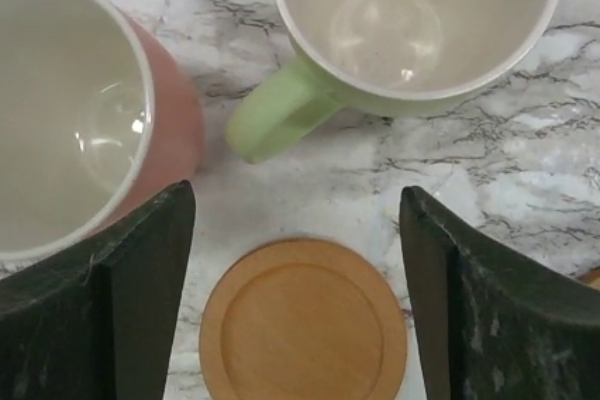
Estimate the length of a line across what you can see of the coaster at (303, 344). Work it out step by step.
Actual size: about 8.8 cm
Edge pixels: (200, 345), (406, 345)
Size in pixels = 406 - 200 = 206 px
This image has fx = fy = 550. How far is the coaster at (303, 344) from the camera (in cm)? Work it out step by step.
Distance from the camera = focal length * actual size / size in pixels = 550 * 8.8 / 206 = 23.5 cm
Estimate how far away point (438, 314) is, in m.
0.101
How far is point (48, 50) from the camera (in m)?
0.202
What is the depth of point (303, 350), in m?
0.236
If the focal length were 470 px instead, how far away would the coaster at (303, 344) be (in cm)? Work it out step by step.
Distance from the camera = focal length * actual size / size in pixels = 470 * 8.8 / 206 = 20.1 cm
